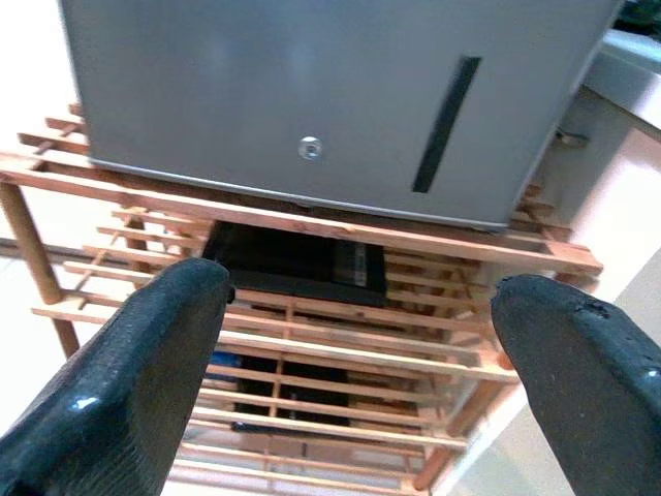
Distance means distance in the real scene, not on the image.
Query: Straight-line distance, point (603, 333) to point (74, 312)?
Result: approx. 52.7 centimeters
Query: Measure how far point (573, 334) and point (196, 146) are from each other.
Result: approx. 32.1 centimeters
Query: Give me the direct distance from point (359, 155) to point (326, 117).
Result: approx. 3.9 centimeters
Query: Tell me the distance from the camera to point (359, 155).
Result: approx. 33.1 centimeters
